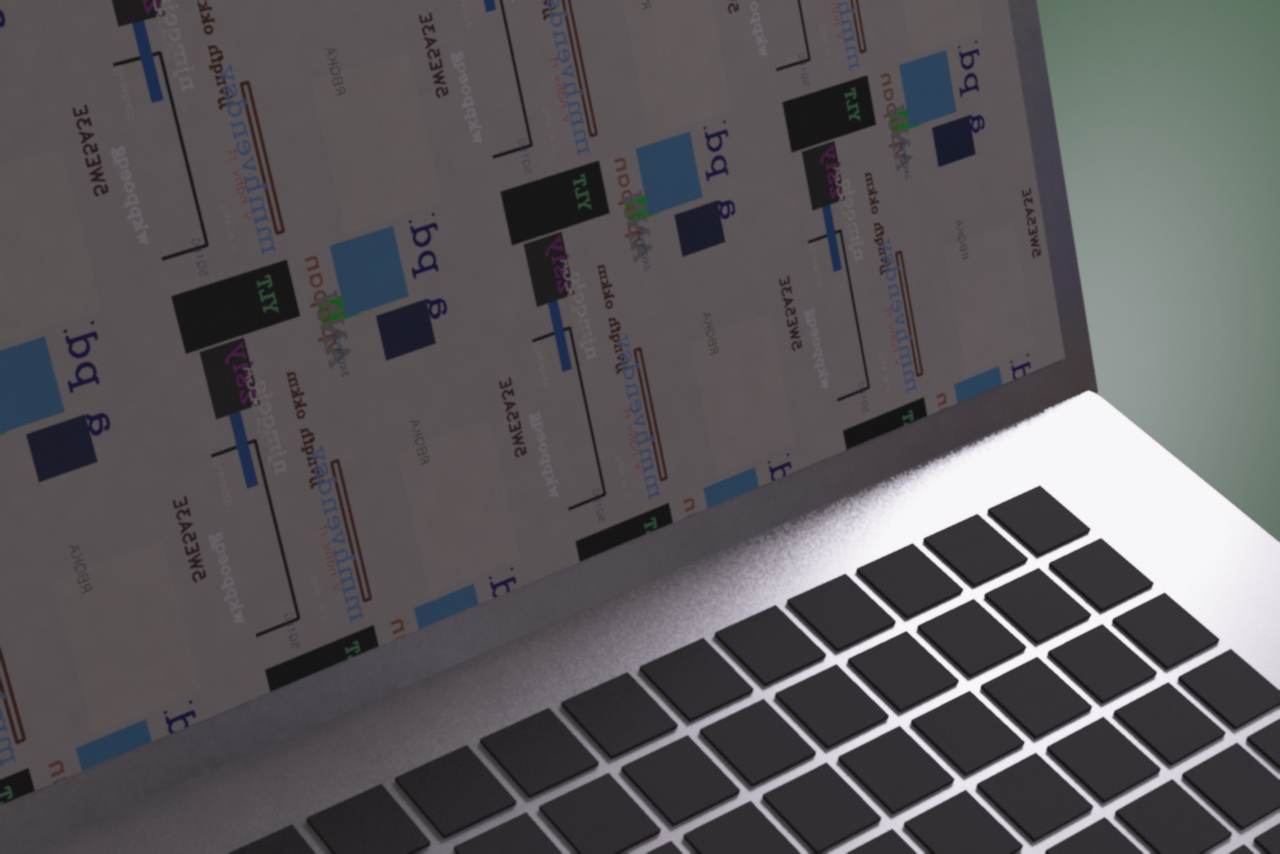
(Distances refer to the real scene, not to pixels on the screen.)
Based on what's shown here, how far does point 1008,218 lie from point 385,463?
0.165 m

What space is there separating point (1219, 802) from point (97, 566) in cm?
21.7

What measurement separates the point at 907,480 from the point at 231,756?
0.166 meters

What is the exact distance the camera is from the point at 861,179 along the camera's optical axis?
55.1 cm

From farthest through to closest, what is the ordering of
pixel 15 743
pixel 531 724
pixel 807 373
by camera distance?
1. pixel 807 373
2. pixel 531 724
3. pixel 15 743

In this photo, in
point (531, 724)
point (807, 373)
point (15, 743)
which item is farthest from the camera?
point (807, 373)

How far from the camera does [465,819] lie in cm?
47.3

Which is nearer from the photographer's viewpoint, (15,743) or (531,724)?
(15,743)

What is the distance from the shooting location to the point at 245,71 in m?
0.464

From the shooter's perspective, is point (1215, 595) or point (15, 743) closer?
point (15, 743)

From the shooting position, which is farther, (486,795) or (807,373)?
(807,373)

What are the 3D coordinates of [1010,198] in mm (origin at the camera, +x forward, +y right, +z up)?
(577, 82, 50)

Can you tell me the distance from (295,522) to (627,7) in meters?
0.121

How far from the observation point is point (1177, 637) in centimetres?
53.7

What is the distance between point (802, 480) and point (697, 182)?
6.9cm

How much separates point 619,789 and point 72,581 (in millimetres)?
107

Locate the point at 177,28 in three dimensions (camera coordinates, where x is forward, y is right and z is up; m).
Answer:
(0.456, -0.081, 0.069)

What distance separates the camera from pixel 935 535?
1.807ft

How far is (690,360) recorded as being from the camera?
1.736 ft

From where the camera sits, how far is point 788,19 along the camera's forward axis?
53.6cm

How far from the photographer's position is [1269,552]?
0.564 metres

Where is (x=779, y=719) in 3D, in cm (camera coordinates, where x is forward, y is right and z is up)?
(50.3, 2.7, -5.6)

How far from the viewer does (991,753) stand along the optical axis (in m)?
0.504
